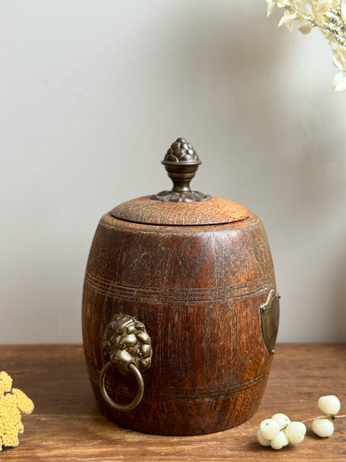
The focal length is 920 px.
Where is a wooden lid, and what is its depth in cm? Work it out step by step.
Position in the image: (180, 196)
Opposite edges: (111, 211), (244, 206)
Size in the image = sqrt((244 - 111)^2 + (211 - 206)^2) = 133 px
Actual size: about 8.7 cm
Depth = focal length * actual size / size in the image = 920 * 8.7 / 133 = 60.2 cm
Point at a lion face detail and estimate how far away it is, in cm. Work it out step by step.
Position in the image: (126, 344)
Opposite edges: (114, 316), (140, 370)
Size in the image = sqrt((140 - 114)^2 + (370 - 316)^2) = 60 px
Actual size: about 3.7 cm
Depth = focal length * actual size / size in the image = 920 * 3.7 / 60 = 56.7 cm
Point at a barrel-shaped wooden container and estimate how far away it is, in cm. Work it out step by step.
Position in the image: (180, 312)
Opposite edges: (180, 192), (182, 434)
Size in the image = sqrt((182 - 180)^2 + (434 - 192)^2) = 242 px
Actual size: about 15.3 cm
Depth = focal length * actual size / size in the image = 920 * 15.3 / 242 = 58.2 cm
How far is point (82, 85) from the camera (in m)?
0.731
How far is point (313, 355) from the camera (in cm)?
73.7
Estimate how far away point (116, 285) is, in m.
0.585
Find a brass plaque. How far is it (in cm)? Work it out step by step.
Position in the image: (270, 320)
Opposite edges: (269, 352), (272, 290)
Size in the image = sqrt((272 - 269)^2 + (352 - 290)^2) = 62 px
Actual size: about 4.1 cm
Depth = focal length * actual size / size in the image = 920 * 4.1 / 62 = 60.8 cm
